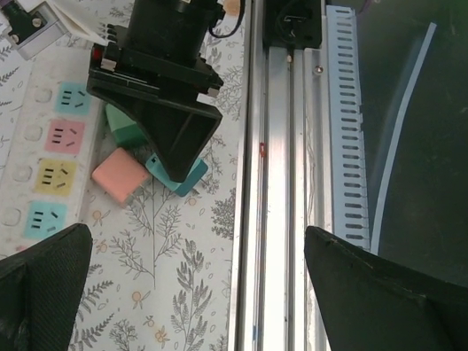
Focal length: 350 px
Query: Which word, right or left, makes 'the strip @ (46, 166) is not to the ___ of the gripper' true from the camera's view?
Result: right
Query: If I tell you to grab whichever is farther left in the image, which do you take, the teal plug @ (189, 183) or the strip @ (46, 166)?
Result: the strip
